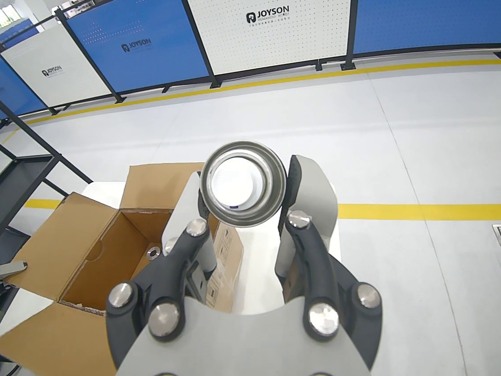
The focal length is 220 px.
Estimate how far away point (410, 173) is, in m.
1.218
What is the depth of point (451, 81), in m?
1.690
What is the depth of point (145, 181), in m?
0.531
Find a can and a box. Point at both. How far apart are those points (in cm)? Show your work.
Can: at (248, 183), depth ≈ 9.3 cm
Box: at (88, 247), depth ≈ 48.2 cm
Difference across the image ≈ 42.4 cm
Depth difference = 48.2 - 9.3 = 38.9 cm
Total distance = √(difference across the image² + depth difference²) = √(42.4² + 38.9²) = 57.5 cm
